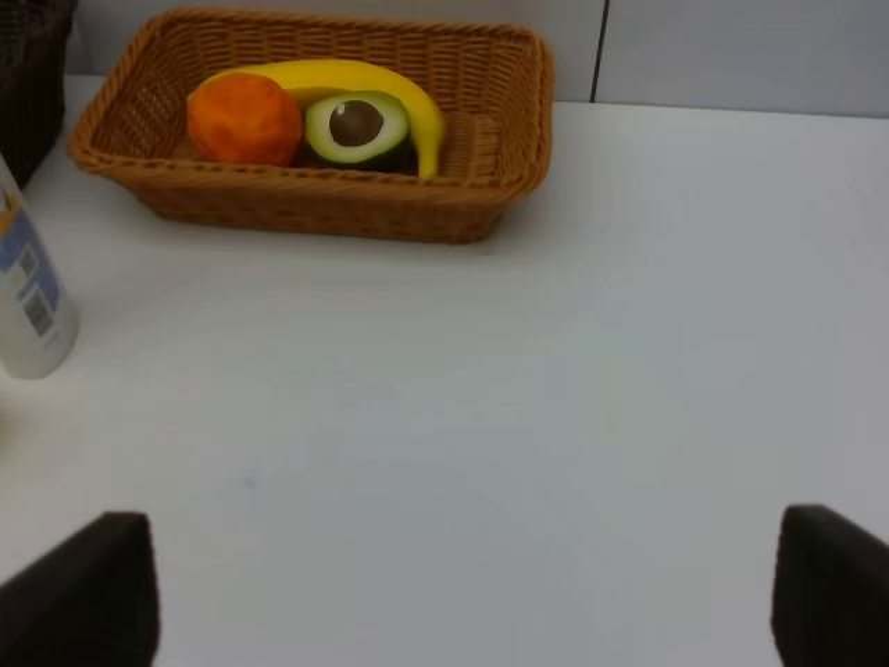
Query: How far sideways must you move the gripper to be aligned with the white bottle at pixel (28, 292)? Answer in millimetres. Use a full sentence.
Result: The off-center distance of the white bottle at pixel (28, 292) from the gripper centerline is 224 millimeters left.
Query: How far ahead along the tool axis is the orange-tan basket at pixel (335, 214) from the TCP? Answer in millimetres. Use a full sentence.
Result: The approach depth from the fingertips to the orange-tan basket at pixel (335, 214) is about 427 millimeters.
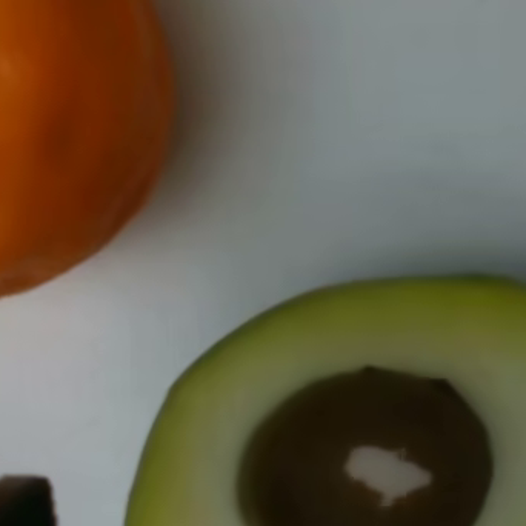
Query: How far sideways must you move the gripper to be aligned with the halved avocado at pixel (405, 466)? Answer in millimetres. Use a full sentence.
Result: The off-center distance of the halved avocado at pixel (405, 466) from the gripper centerline is 4 millimeters left.
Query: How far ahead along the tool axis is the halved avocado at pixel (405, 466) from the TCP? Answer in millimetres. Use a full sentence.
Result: The approach depth from the fingertips to the halved avocado at pixel (405, 466) is about 20 millimeters.
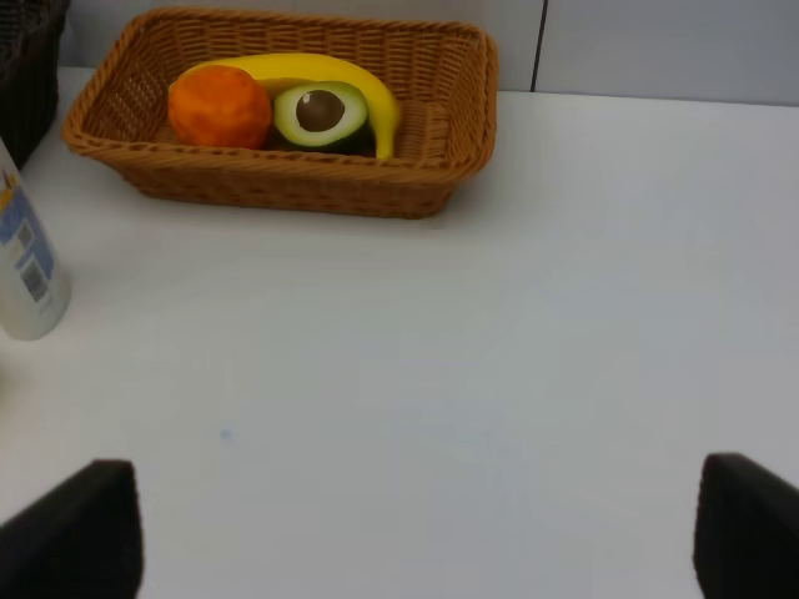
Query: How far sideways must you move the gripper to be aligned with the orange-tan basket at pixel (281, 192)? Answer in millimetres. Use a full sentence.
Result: The off-center distance of the orange-tan basket at pixel (281, 192) from the gripper centerline is 86 millimeters left.
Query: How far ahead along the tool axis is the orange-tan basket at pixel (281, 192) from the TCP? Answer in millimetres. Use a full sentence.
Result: The approach depth from the fingertips to the orange-tan basket at pixel (281, 192) is about 429 millimeters.
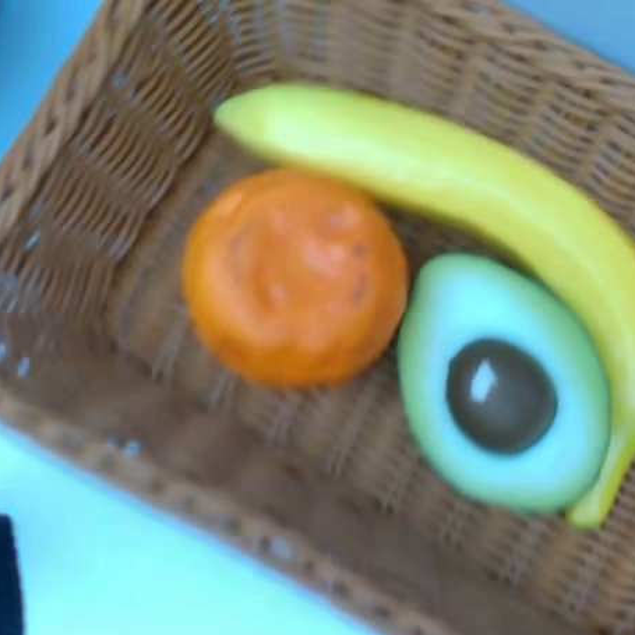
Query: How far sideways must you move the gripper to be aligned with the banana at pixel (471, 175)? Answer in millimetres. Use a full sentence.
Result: The off-center distance of the banana at pixel (471, 175) from the gripper centerline is 42 millimeters right.
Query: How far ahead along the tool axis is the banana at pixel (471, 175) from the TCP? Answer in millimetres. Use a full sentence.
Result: The approach depth from the fingertips to the banana at pixel (471, 175) is about 178 millimeters.
